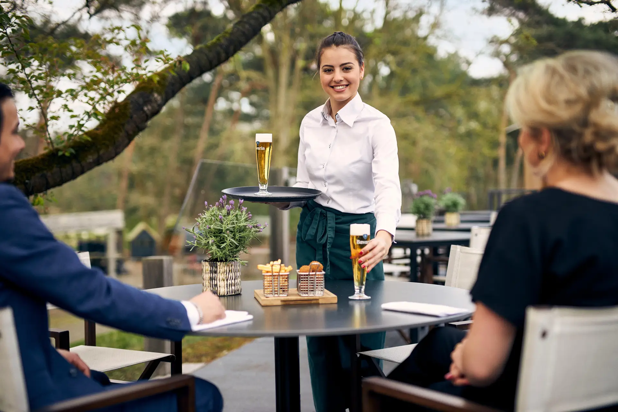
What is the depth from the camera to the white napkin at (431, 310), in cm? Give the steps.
Edge pixels: (382, 303), (470, 313)
Physical span across the line of sight ≈ 26.4 cm
Apparent span = √((470 - 382)² + (313 - 303)²) = 89 px
Focal length ≈ 590 px
Distance = focal length · physical span / apparent span = 590 · 26.4 / 89 = 175.0 cm
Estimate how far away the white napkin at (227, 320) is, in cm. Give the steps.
Edge pixels: (191, 328), (252, 315)
Physical span across the line of sight ≈ 17.5 cm
Apparent span = √((252 - 191)² + (328 - 315)²) = 62 px
Distance = focal length · physical span / apparent span = 590 · 17.5 / 62 = 166.5 cm
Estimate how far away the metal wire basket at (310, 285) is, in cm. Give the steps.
Edge pixels: (296, 283), (324, 283)
Physical span across the line of sight ≈ 9.2 cm
Apparent span = 324 - 296 = 28 px
Distance = focal length · physical span / apparent span = 590 · 9.2 / 28 = 193.9 cm
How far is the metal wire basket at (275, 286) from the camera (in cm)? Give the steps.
Edge pixels: (263, 284), (288, 284)
Physical span across the line of sight ≈ 8.5 cm
Apparent span = 288 - 263 = 25 px
Distance = focal length · physical span / apparent span = 590 · 8.5 / 25 = 200.6 cm
